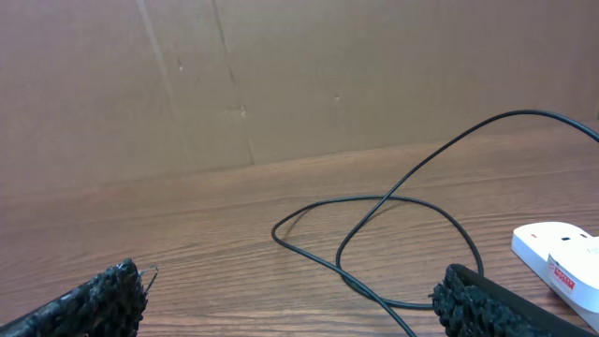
the depth at the point at <562, 228>, in mm? Just the number.
296
the depth at the point at <545, 70>, in mm? Just the number.
525
the depth at the point at <362, 208>, in mm? Just the number.
435
the depth at the point at <500, 239>, in mm? Just the number.
334
the depth at the point at <109, 224>, in mm? Just the number.
536
the depth at the point at <380, 80>, in mm? Just the number.
560
Tell me how far into the scene the point at <111, 20> sits, measured from the camera. Use mm. Just the number.
564
The point at <111, 20> and the point at <109, 224>: distance, in mm? Just the number.
378
